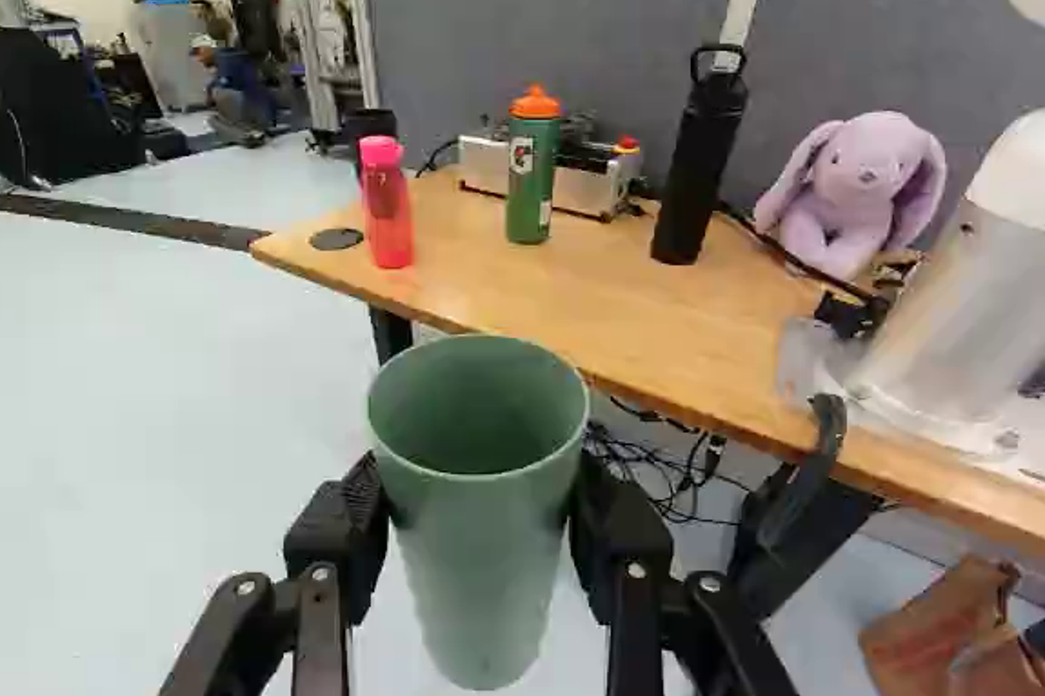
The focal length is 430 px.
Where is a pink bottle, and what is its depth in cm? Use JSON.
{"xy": [389, 202], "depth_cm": 59.2}
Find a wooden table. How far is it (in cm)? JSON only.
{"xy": [640, 320], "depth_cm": 54.3}
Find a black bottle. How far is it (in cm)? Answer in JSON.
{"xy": [702, 157], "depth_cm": 55.9}
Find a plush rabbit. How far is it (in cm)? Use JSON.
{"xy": [858, 195], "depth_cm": 54.6}
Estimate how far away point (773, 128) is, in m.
0.747
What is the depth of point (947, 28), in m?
0.569
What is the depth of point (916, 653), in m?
0.699
